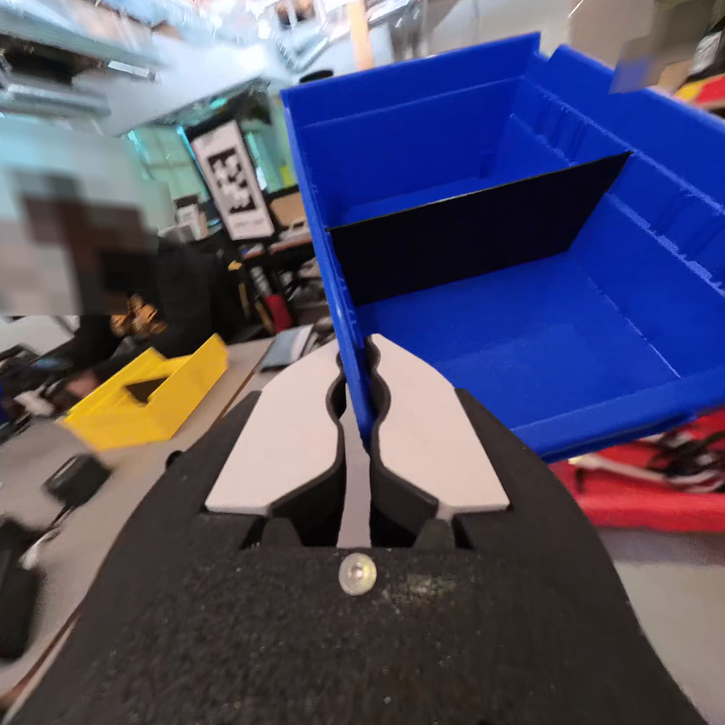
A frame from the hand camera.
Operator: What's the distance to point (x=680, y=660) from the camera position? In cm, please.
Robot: 22.0
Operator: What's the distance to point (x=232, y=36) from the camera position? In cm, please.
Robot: 376.0
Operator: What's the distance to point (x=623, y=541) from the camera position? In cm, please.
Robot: 28.5
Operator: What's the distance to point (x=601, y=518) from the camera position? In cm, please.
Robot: 27.9
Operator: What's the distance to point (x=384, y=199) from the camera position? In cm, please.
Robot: 30.8
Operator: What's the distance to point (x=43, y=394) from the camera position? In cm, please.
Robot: 76.6
